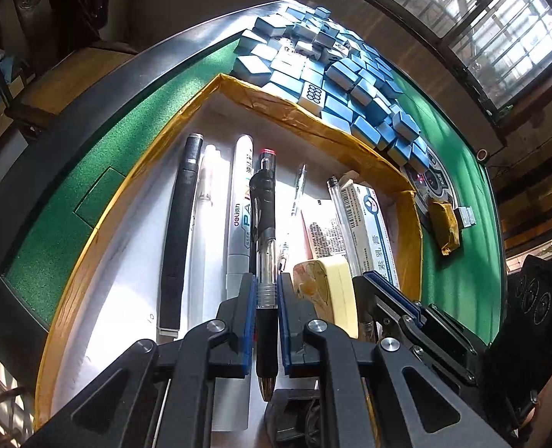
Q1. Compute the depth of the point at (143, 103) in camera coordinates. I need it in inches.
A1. 7.3 inches

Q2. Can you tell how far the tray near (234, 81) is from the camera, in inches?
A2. 6.7 inches

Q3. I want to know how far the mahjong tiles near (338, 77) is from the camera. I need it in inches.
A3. 11.1 inches

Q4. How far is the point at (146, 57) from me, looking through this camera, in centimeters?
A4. 20.0 centimeters

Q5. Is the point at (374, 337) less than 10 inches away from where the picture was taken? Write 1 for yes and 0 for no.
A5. 1

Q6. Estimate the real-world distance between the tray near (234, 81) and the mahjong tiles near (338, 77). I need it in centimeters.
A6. 18.7 centimeters

